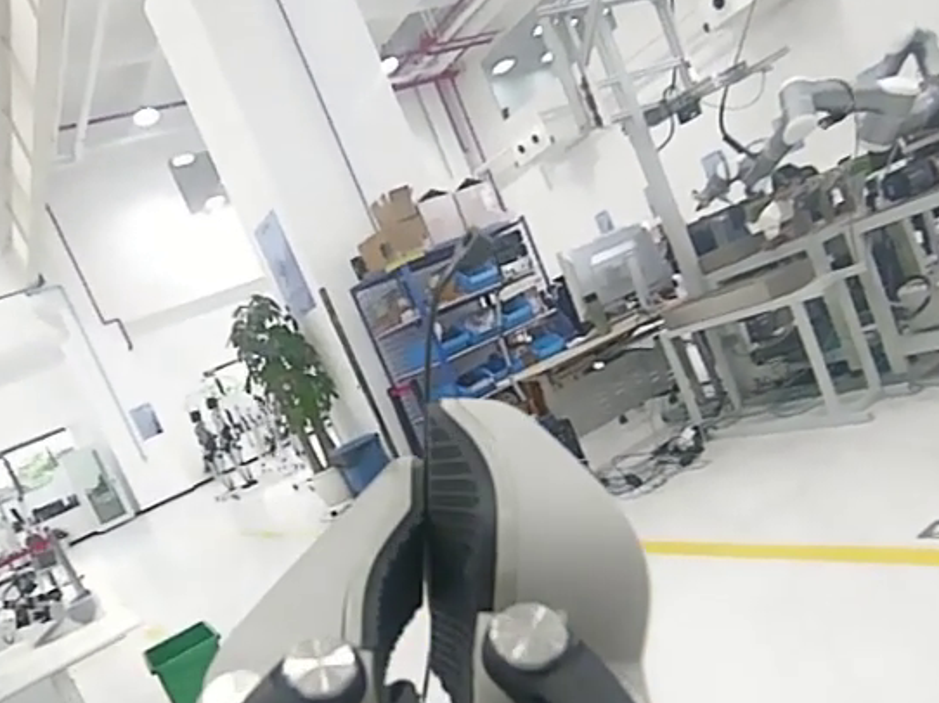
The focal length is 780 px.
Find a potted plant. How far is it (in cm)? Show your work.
Position in the image: (274, 348)
Edge pixels: (243, 305), (328, 440)
Apparent span = √((328 - 243)² + (440 - 305)²) = 160 px
Physical span ≈ 107.2 cm
Distance from the camera = focal length · physical span / apparent span = 780 · 107.2 / 160 = 522.6 cm
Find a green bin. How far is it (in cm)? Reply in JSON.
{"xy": [182, 660], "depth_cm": 249.5}
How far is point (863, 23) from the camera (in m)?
5.606
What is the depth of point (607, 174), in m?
5.472
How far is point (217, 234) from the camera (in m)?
6.458
